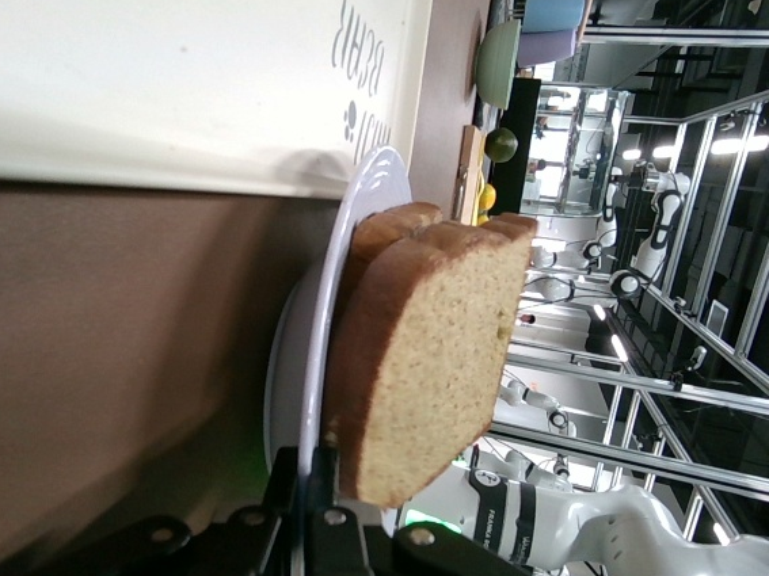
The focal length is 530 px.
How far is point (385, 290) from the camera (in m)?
0.171
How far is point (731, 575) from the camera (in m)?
0.609
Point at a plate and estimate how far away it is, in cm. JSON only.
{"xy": [379, 186], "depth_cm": 23.0}
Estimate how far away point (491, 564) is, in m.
0.103
